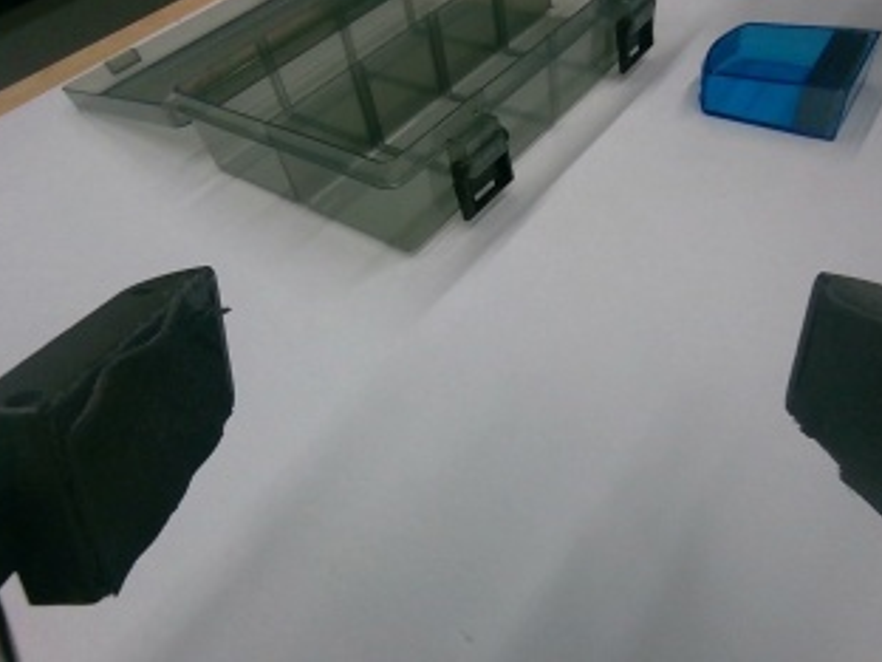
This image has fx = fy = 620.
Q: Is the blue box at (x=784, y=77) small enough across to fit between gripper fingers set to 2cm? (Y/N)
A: N
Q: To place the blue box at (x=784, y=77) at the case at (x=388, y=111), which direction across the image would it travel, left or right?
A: left
